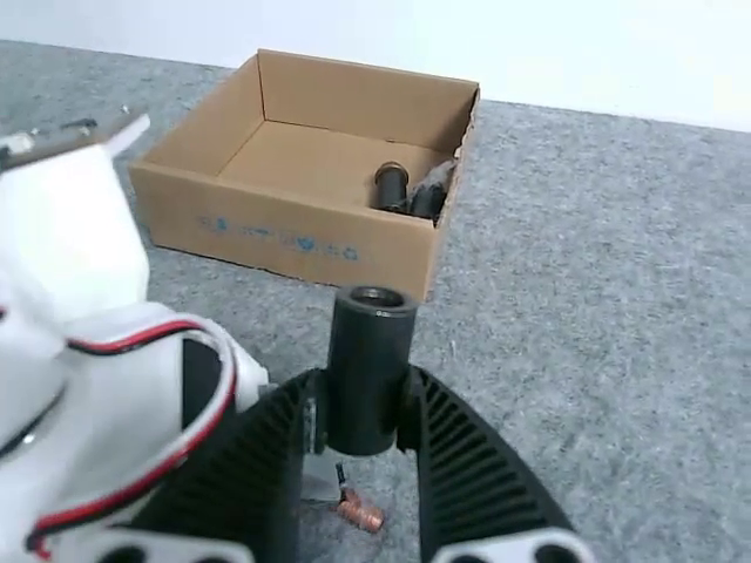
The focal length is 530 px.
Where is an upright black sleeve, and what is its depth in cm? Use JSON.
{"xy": [365, 358], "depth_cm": 12.1}
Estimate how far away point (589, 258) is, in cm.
29.4
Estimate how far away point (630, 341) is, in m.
0.252
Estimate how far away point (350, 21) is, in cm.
41.3
